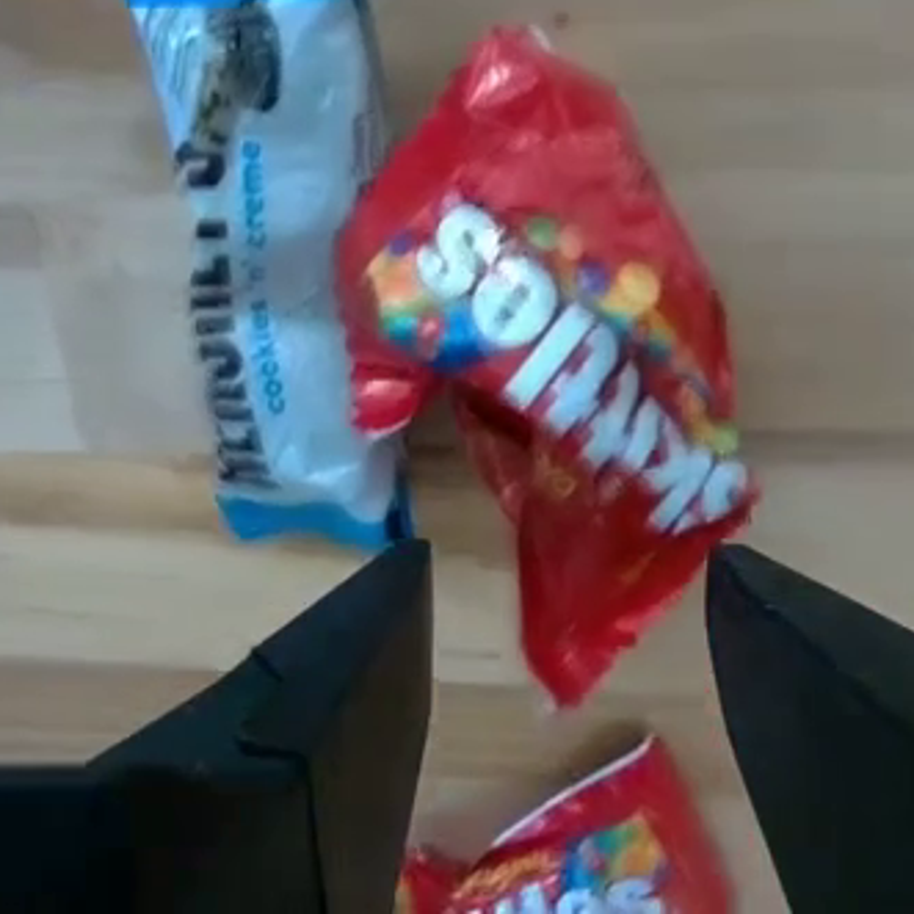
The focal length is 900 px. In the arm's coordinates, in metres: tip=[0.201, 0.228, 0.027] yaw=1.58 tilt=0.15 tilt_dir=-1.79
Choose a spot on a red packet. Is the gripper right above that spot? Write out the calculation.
Red packet: pixel (553, 390)
Where the gripper would land: (577, 553)
Gap right in the image ~ -0.003 m
Gap up in the image ~ 0.024 m
Image right, in the arm's axes = (cos(yaw), sin(yaw)) = (cos(1.58), sin(1.58)) = (-0.009, 1.000)
Image up, in the arm's axes = (-sin(yaw), cos(yaw)) = (-1.000, -0.009)
Move = gap right * image right + gap up * image up = -0.003 * (-0.009, 1.000) + 0.024 * (-1.000, -0.009) = (-0.024, -0.003) m
Target = tip + move = (0.201, 0.228) + (-0.024, -0.003) = (0.177, 0.225) m
Distance to move = sqrt((-0.024)**2 + (-0.003)**2) = 0.024 m
Lined up (within 0.02 m)? 0.024 >= 0.02, so no
